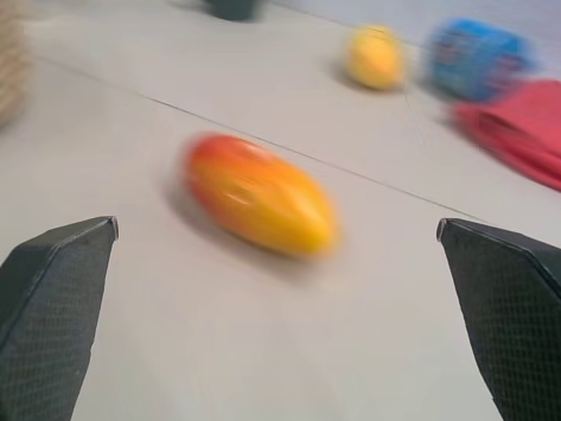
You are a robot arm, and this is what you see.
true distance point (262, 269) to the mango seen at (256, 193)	1.8 in
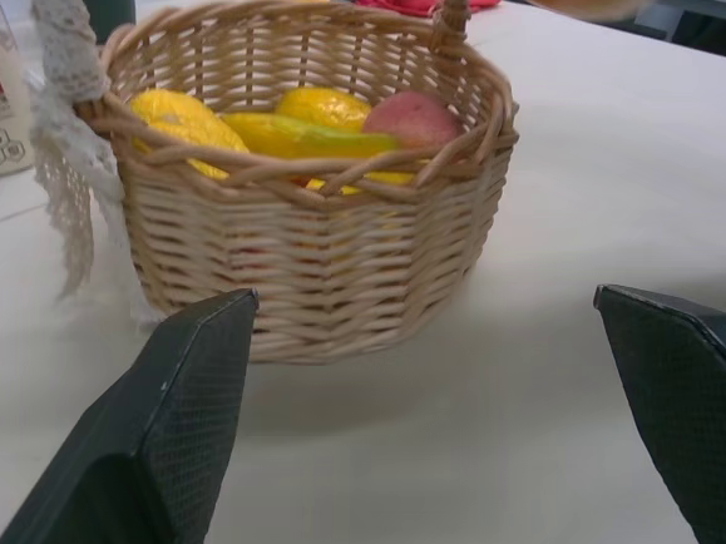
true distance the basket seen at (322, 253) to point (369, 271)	0.8 in
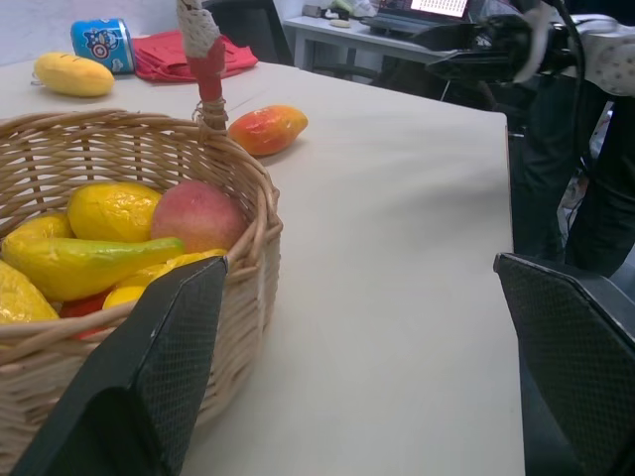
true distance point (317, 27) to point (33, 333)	54.7 in
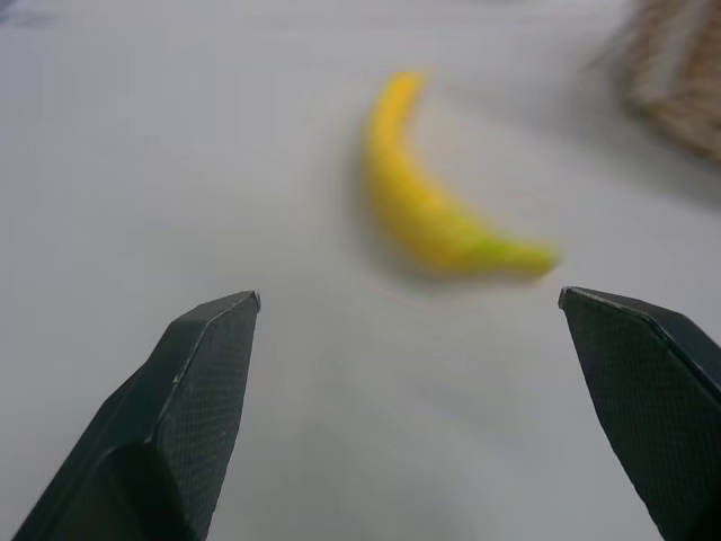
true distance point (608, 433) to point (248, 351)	2.9 in
